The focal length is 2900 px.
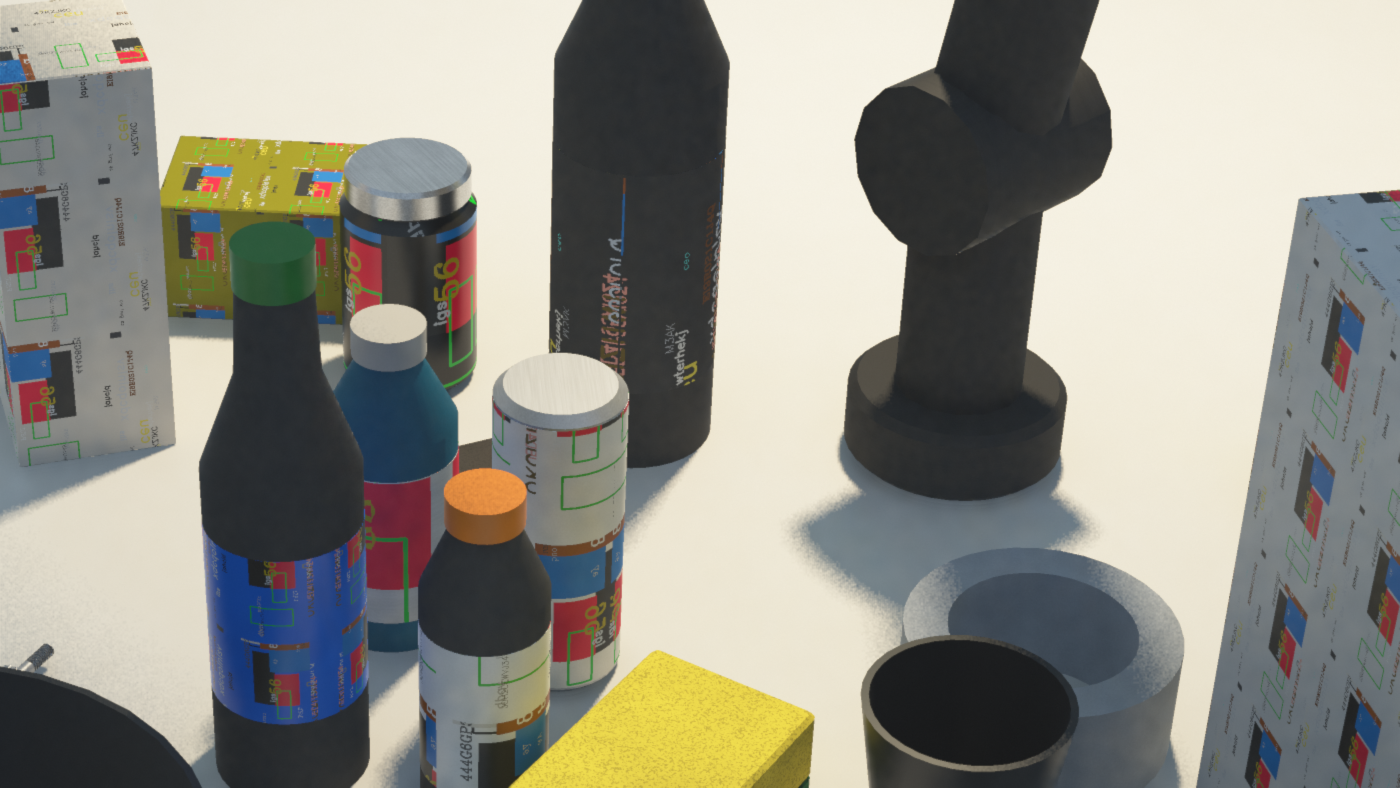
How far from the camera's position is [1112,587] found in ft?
3.86

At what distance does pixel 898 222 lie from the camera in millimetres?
1260

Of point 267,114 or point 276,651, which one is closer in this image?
point 276,651

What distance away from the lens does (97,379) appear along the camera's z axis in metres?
1.29

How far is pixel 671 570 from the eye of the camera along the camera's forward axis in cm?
125.4

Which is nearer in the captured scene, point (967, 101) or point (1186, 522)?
point (967, 101)

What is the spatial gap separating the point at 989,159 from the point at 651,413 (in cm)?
20.1

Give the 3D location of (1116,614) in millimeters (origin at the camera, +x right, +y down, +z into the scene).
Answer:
(168, 89, 1171)

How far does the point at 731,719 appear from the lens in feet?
3.64

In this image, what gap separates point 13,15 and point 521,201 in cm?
34.6

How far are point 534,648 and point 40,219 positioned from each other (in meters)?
0.32

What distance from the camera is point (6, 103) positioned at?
120.5 cm

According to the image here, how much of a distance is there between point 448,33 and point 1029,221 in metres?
0.54

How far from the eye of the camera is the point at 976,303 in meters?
1.27

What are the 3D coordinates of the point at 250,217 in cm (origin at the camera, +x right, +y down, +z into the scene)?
(-21.4, -8.4, 138.3)

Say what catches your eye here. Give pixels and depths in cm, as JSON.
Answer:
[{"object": "bottle", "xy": [284, 537], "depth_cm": 104.7}]

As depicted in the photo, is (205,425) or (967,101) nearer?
(967,101)

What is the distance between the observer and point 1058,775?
3.446ft
